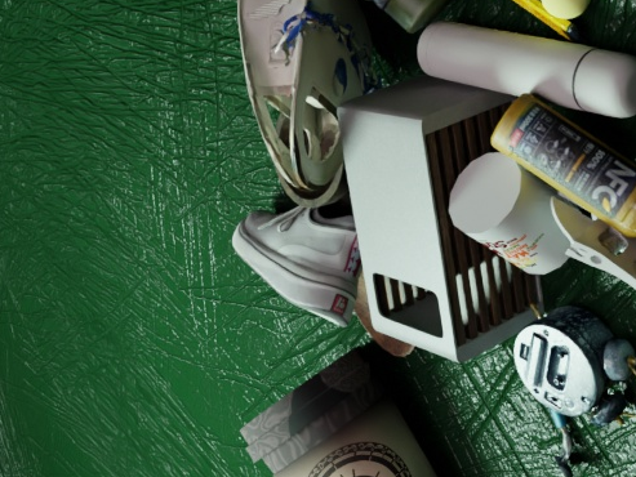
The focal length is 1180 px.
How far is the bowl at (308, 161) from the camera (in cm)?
125.6
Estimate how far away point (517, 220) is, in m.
0.970
